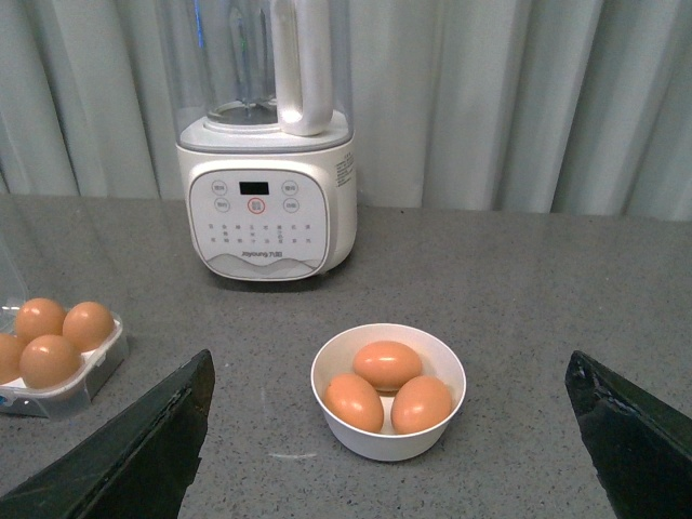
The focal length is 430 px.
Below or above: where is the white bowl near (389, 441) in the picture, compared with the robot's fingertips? below
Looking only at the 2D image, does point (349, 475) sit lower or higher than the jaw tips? lower
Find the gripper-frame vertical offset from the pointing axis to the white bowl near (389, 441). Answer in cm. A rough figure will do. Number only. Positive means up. -18
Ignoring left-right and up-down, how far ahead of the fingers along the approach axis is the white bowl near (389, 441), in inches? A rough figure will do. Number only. 5
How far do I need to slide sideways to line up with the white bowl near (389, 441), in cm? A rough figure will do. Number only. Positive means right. +2
